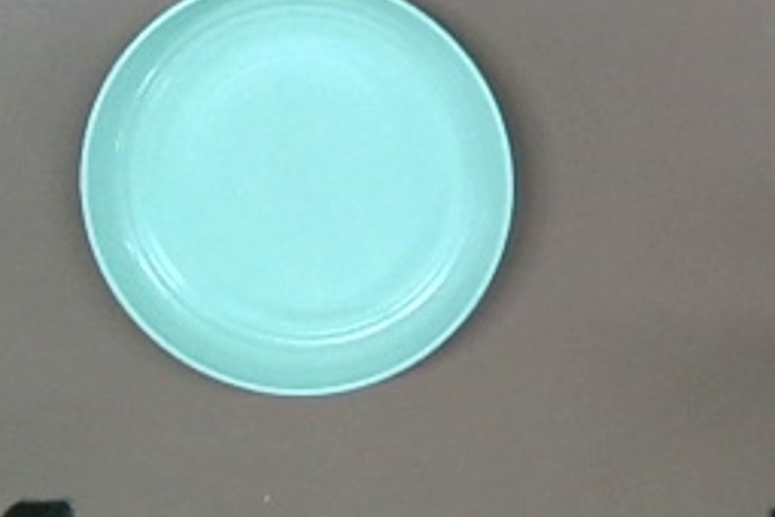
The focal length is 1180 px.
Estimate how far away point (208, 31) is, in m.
0.544
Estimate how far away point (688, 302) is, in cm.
57.9
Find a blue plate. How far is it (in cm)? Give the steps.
Location: (296, 147)
Opposite edges: (83, 183), (512, 183)
Size in the image = 512 − 83 = 429 px
Physical size ≈ 19.7 cm
Distance = focal length × physical size ÷ size in the image = 1180 × 19.7 ÷ 429 = 54.2 cm
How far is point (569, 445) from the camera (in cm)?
58.7
